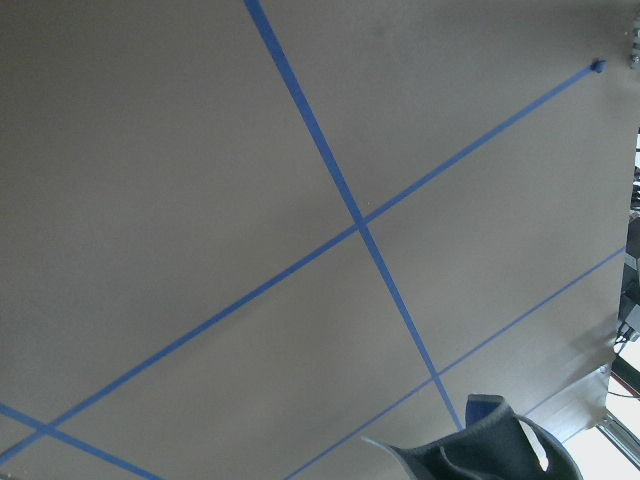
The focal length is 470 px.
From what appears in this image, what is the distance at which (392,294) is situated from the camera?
23.73 inches

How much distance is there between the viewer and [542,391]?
3.341ft

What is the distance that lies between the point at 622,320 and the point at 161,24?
3.991 ft

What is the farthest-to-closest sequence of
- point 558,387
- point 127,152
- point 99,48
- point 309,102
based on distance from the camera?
point 558,387 → point 309,102 → point 127,152 → point 99,48

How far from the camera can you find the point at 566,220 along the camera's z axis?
676 millimetres

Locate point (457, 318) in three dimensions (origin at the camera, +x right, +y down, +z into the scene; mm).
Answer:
(207, 114, 703)

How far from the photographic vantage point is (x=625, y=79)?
1.827 feet

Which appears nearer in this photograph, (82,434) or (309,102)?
(309,102)

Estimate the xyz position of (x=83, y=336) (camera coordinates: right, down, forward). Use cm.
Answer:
(-22.4, 8.9, 43.9)

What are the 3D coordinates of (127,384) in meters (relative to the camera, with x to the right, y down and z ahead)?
(-0.206, 0.151, 0.496)

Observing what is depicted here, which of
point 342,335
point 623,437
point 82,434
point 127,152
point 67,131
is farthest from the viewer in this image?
point 623,437

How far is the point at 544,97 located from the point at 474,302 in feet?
1.016

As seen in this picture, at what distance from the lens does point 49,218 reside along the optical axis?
364 millimetres

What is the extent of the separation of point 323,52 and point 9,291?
1.070 ft

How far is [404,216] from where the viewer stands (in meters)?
0.532

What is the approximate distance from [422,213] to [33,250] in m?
0.389

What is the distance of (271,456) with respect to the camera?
70.0 cm

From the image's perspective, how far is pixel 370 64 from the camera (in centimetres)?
40.7

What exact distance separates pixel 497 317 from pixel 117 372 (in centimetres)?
56.6

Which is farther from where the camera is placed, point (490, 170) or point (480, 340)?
point (480, 340)

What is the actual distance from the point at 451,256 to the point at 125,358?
407 mm

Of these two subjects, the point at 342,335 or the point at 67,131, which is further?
the point at 342,335

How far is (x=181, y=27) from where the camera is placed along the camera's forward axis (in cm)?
32.9
